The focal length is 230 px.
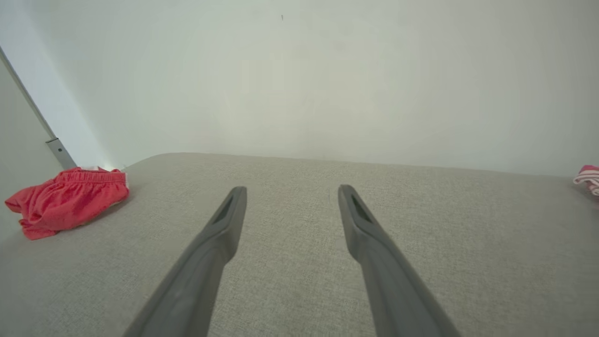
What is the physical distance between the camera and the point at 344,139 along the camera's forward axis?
0.531m

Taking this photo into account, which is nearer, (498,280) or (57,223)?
(498,280)

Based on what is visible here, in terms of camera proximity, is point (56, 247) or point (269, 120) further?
point (269, 120)

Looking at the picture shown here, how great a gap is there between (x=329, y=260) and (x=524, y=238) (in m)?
0.179

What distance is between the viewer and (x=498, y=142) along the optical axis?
418mm

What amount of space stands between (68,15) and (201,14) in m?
0.557

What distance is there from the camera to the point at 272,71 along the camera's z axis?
518 mm

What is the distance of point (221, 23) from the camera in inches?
20.05

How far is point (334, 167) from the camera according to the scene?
0.376 metres

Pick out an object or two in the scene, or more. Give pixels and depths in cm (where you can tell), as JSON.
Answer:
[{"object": "red-and-white striped cloth", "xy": [587, 178]}, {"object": "garment", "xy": [65, 201], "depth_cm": 31.9}]

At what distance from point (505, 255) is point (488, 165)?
33.1 centimetres

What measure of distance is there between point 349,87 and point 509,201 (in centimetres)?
33.7

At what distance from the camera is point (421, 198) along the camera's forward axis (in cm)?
27.1

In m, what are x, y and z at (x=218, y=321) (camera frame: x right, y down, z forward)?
(-0.066, 0.109, 0.180)

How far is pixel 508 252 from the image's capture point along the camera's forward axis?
192mm

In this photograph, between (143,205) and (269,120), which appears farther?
(269,120)

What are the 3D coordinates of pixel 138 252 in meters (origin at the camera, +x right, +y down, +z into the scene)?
(-0.186, 0.077, 0.259)

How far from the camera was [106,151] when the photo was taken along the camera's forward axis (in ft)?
3.222
